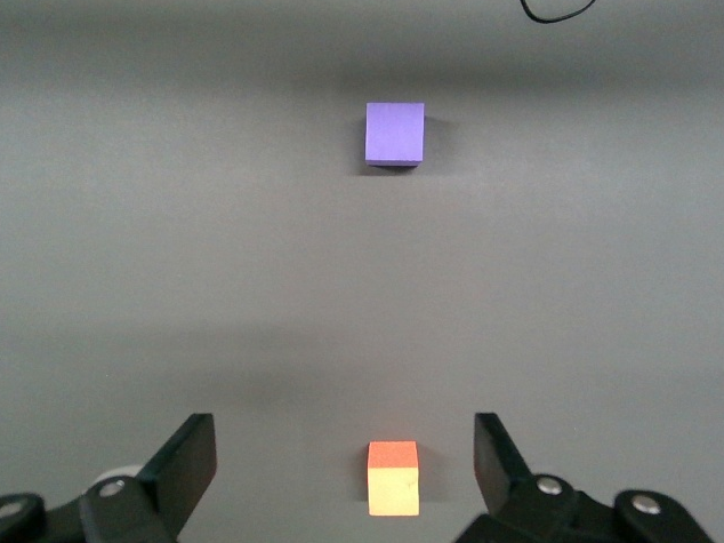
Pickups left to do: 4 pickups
1. Can you tell me which is farther away, the point at x=192, y=453 or the orange cube at x=393, y=477? Answer in a sentence.
Of the point at x=192, y=453 and the orange cube at x=393, y=477, the camera is farther from the orange cube at x=393, y=477.
2. How far is it from the purple cube at x=393, y=133 over to the orange cube at x=393, y=477 in metres? Answer in a sentence.
A straight line from the purple cube at x=393, y=133 to the orange cube at x=393, y=477 would be 0.40m long.
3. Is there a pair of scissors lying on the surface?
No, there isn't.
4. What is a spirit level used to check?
Whether a surface is level or upright
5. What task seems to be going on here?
The gripper seems to be getting ready to pick up or move a small block.
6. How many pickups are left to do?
4 pickups
7. How far is the point at x=652, y=498 away from the point at x=247, y=117 in metres? Answer in a sentence.
The distance of the point at x=652, y=498 from the point at x=247, y=117 is about 0.54m.
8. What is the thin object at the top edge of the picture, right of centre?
It is a thin, dark, curved piece that looks like a cable.
